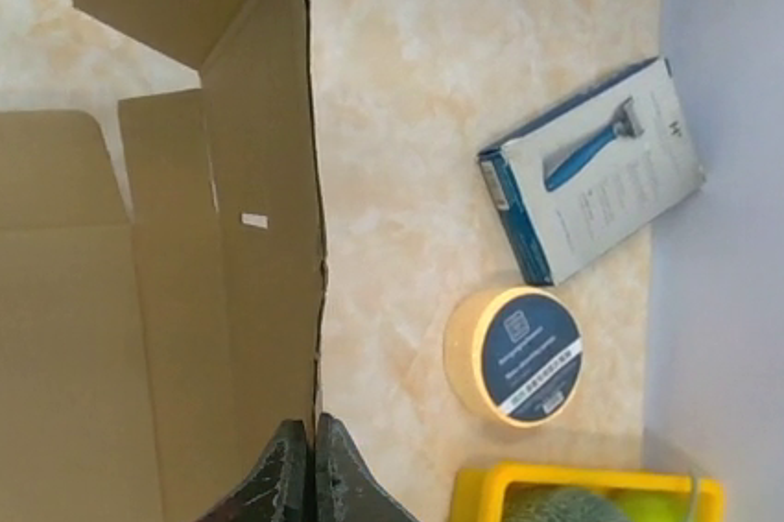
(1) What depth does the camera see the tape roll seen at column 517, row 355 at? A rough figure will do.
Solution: 52 centimetres.
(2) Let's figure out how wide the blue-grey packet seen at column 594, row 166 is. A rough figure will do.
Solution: 12 centimetres.
